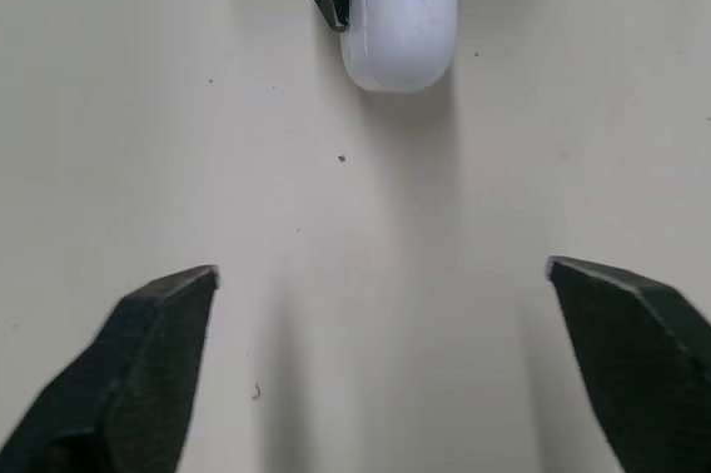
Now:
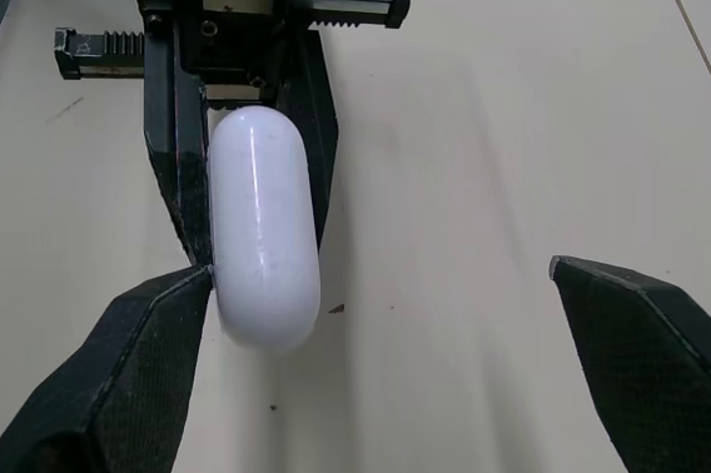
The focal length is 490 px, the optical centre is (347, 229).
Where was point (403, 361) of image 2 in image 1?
[493, 126]
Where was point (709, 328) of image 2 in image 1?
on the gripper
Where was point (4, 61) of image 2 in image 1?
out of view
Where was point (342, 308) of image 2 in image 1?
hidden
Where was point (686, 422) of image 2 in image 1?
on the gripper
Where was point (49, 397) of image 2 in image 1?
on the gripper
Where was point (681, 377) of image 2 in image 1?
on the gripper
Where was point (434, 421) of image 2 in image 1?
[525, 188]
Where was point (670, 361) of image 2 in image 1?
on the gripper
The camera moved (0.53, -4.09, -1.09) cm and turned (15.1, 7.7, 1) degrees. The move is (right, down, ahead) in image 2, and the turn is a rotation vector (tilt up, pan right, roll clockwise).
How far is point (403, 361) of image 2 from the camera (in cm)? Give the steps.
In image 1: (493, 126)
Lens distortion: small
Without the rotation = (493, 126) rotated by (-15.1, -7.7, -1) degrees = (421, 256)
Shift in y = 256 − 361 = -105 px
Pixels from centre = 256 − 229 = 27 px
Depth = (focal length × move down − pixels from centre × move ahead) ÷ shift = (490 × (-4.09) − 27 × (-1.09)) ÷ (-105) = (-2004.1 − (-29.43)) ÷ (-105) = -1974.67 ÷ (-105) = 18.8 cm
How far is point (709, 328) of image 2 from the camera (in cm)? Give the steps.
In image 1: it moves with the camera, so can't triangulate
Estimated depth ≈ 6.7 cm
